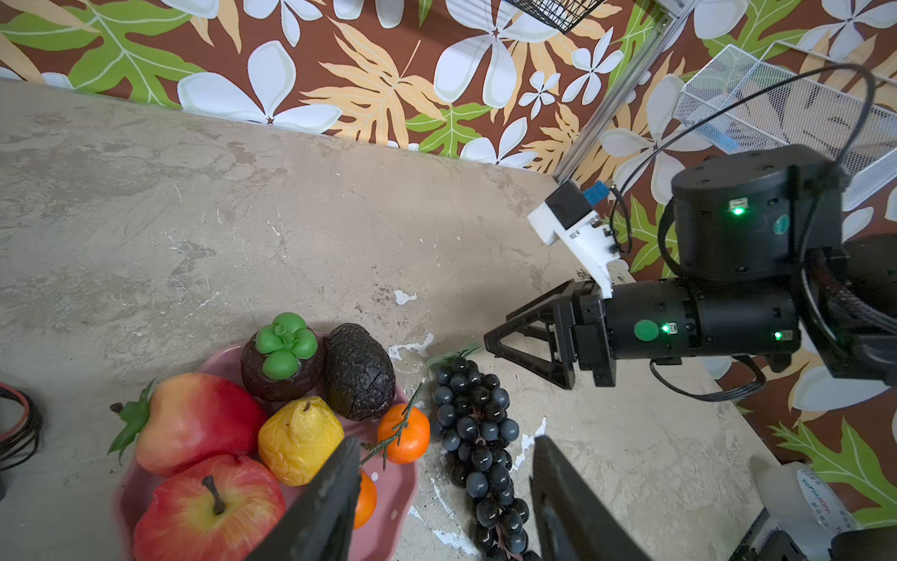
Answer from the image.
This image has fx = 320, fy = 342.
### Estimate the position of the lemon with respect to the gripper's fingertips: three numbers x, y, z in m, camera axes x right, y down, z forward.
[-0.098, 0.049, 0.116]

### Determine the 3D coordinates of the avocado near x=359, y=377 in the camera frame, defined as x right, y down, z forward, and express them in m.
[-0.068, 0.074, 0.248]

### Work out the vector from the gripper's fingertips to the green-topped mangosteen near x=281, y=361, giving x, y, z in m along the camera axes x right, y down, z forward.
[-0.120, 0.007, 0.133]

